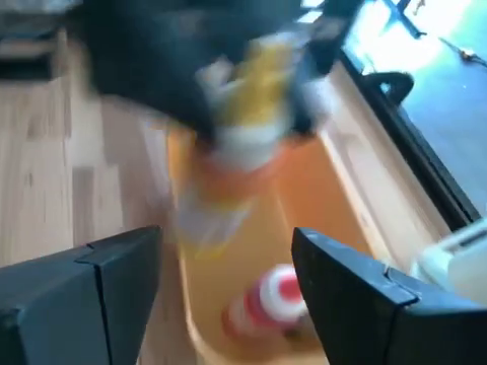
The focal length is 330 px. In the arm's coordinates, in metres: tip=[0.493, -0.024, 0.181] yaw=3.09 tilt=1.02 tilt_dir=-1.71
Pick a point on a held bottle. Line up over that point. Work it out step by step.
Held bottle: pixel (251, 91)
Spot straight below the gripper: (178, 350)
Error right in the image: about -0.001 m
Error up in the image: about 0.028 m
Image right, in the arm's axes = (cos(yaw), sin(yaw)) = (cos(3.09), sin(3.09)) = (-0.999, 0.052)
Image up, in the arm's axes = (-sin(yaw), cos(yaw)) = (-0.052, -0.999)
Move = error right * image right + error up * image up = -0.001 * (-0.999, 0.052) + 0.028 * (-0.052, -0.999) = (0.000, -0.028) m
New position = tip + move = (0.493, -0.024) + (0.000, -0.028) = (0.493, -0.052) m
Distance to move = sqrt(0.000^2 + (-0.028)^2) = 0.028 m
Already lined up (within 0.02 m)? 0.028 >= 0.02, so no
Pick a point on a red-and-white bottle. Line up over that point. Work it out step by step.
Red-and-white bottle: pixel (276, 294)
Spot straight below the gripper: (178, 350)
Error right in the image: about 0.048 m
Error up in the image: about 0.015 m
Image right, in the arm's axes = (cos(yaw), sin(yaw)) = (cos(3.09), sin(3.09)) = (-0.999, 0.052)
Image up, in the arm's axes = (-sin(yaw), cos(yaw)) = (-0.052, -0.999)
Move = error right * image right + error up * image up = 0.048 * (-0.999, 0.052) + 0.015 * (-0.052, -0.999) = (-0.049, -0.012) m
New position = tip + move = (0.493, -0.024) + (-0.049, -0.012) = (0.444, -0.036) m
Distance to move = sqrt((-0.049)^2 + (-0.012)^2) = 0.050 m
Already lined up (within 0.02 m)? 0.050 >= 0.02, so no
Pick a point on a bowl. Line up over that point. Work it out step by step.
Bowl: pixel (317, 203)
Spot straight below the gripper: (178, 350)
Error right in the image: about 0.121 m
Error up in the image: about 0.122 m
Image right, in the arm's axes = (cos(yaw), sin(yaw)) = (cos(3.09), sin(3.09)) = (-0.999, 0.052)
Image up, in the arm's axes = (-sin(yaw), cos(yaw)) = (-0.052, -0.999)
Move = error right * image right + error up * image up = 0.121 * (-0.999, 0.052) + 0.122 * (-0.052, -0.999) = (-0.127, -0.116) m
New position = tip + move = (0.493, -0.024) + (-0.127, -0.116) = (0.366, -0.140) m
Distance to move = sqrt((-0.127)^2 + (-0.116)^2) = 0.172 m
Already lined up (within 0.02 m)? 0.172 >= 0.02, so no
